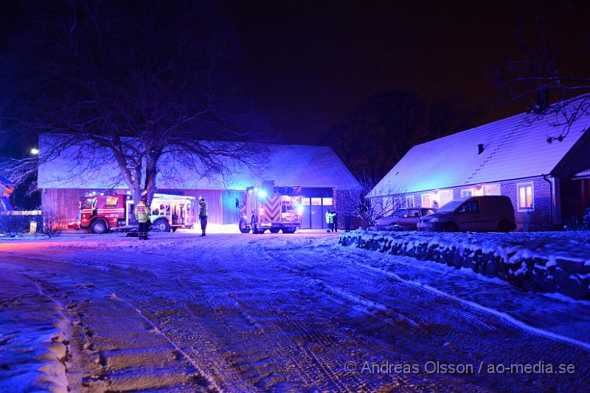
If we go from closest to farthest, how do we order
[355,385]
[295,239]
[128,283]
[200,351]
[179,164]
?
[355,385], [200,351], [128,283], [295,239], [179,164]

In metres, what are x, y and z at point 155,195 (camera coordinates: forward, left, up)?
(32.34, 9.66, 0.08)

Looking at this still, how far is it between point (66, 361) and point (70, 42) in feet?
76.8

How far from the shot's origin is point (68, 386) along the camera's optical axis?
12.7 ft

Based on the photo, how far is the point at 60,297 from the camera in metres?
7.62

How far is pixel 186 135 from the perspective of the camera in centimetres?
2733

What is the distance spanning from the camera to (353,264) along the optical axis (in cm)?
1152

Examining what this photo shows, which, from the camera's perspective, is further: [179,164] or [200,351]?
[179,164]

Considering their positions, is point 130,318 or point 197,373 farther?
point 130,318

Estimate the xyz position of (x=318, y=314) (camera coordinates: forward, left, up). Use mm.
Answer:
(6500, -335, -1643)

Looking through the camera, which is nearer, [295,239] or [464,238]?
[464,238]

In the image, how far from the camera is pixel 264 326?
19.2ft

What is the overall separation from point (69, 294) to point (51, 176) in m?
31.6

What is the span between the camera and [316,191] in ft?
130

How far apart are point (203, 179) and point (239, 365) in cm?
3482

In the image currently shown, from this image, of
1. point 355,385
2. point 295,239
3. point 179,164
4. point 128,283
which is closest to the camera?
point 355,385

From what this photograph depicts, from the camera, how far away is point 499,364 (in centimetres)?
449

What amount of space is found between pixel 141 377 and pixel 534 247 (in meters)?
6.83

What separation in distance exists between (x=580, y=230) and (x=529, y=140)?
10.3 m

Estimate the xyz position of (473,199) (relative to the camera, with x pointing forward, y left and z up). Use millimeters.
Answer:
(21516, -8235, -119)

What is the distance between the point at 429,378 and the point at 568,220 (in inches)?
812

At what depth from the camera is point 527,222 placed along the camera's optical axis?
24.2 m

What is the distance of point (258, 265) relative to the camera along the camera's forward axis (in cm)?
1160
